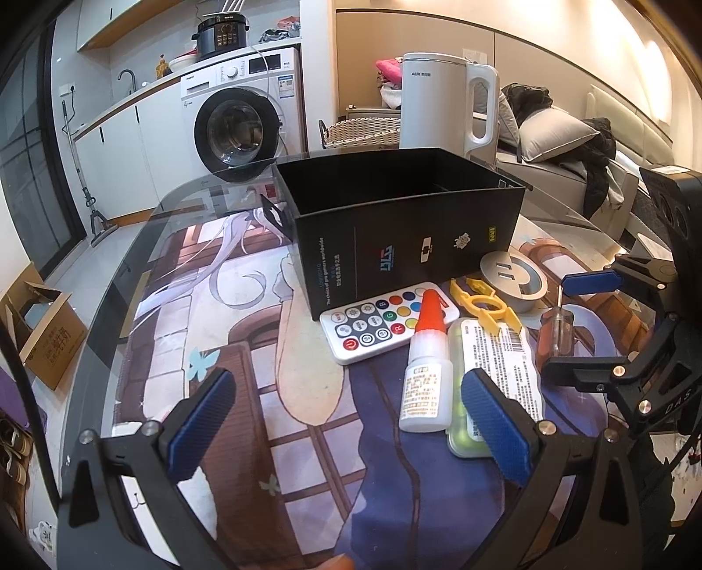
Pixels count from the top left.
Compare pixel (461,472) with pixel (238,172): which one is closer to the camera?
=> Pixel (461,472)
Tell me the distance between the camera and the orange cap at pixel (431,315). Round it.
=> 15 centimeters
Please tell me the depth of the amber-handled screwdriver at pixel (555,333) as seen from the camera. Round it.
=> 13 centimeters
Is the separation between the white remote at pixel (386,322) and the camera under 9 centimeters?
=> No
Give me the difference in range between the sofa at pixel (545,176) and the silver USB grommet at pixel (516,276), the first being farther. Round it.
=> 75 centimeters
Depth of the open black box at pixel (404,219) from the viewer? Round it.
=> 15 centimeters
